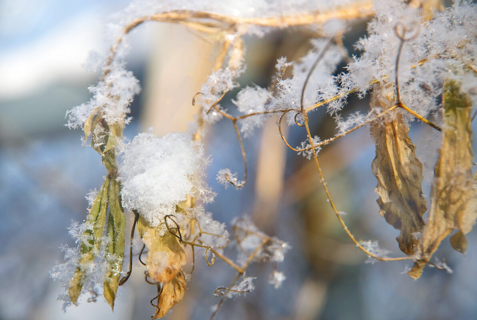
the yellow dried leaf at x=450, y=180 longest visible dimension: 4 cm
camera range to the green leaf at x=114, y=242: 7 cm
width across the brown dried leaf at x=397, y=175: 1 cm
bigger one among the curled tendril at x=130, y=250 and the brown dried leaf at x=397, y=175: the brown dried leaf
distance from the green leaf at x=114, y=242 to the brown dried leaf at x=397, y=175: 7 cm
